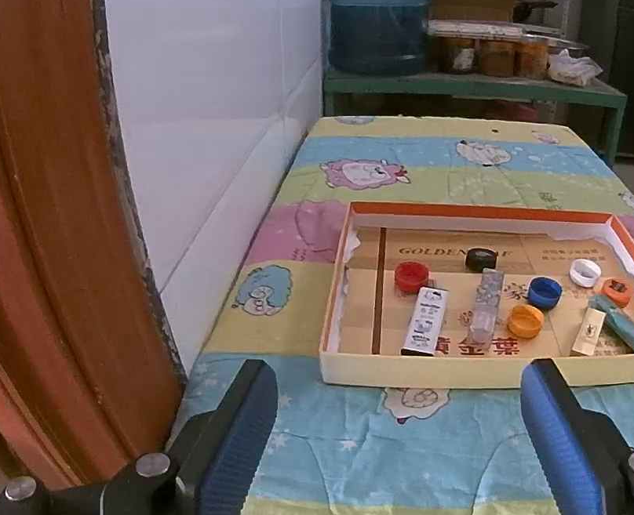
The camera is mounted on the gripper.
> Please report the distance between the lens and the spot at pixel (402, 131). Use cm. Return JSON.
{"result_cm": 80.3}
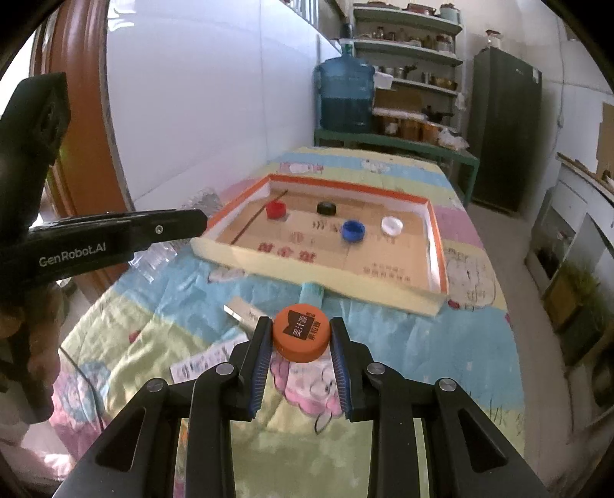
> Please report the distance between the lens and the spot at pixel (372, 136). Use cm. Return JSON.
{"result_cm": 94.2}
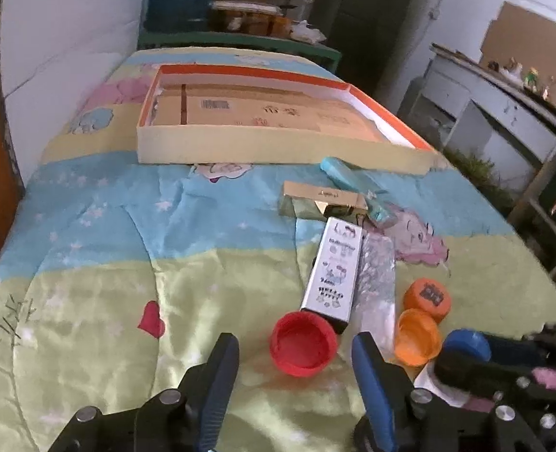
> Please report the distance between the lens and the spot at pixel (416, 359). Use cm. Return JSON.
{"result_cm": 12.7}
